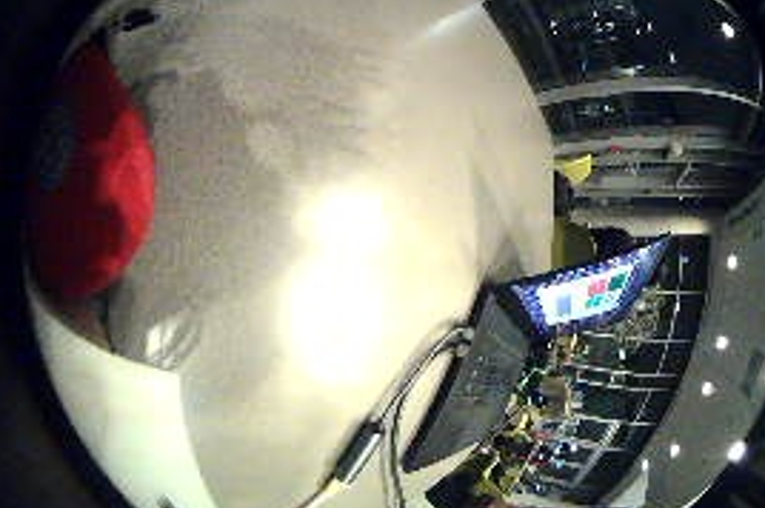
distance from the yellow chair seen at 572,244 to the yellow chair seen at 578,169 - 134.5 cm
